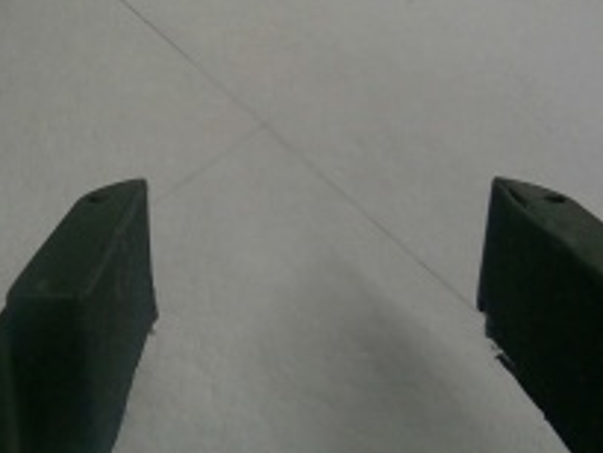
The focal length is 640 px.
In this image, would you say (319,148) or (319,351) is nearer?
(319,351)

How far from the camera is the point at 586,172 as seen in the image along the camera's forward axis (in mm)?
157

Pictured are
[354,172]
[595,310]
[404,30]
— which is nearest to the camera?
[595,310]

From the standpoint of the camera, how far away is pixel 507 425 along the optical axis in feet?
0.42

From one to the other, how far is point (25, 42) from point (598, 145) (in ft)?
0.49

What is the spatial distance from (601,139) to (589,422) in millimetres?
102

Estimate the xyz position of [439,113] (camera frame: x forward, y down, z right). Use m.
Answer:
(0.163, -0.029, 0.035)

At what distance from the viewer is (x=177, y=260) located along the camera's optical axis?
13.9cm

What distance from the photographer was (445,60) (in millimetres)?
171

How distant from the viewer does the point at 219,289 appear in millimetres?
136

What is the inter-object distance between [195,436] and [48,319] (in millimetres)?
64

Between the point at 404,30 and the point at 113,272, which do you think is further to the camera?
the point at 404,30

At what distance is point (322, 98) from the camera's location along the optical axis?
0.16 metres

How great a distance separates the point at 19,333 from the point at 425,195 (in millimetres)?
104

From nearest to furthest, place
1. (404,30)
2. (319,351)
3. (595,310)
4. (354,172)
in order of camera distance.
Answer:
(595,310)
(319,351)
(354,172)
(404,30)

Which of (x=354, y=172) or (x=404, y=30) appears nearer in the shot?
(x=354, y=172)

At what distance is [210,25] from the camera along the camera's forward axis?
173 millimetres

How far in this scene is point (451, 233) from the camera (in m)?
0.15

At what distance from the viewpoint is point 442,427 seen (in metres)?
0.13

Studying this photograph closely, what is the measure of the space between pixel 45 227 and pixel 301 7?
0.09 m

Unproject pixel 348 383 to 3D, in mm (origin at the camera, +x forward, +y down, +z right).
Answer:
(129, 31, 9)

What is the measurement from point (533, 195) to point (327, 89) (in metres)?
0.08

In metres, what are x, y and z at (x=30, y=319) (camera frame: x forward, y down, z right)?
(0.066, 0.010, -0.028)
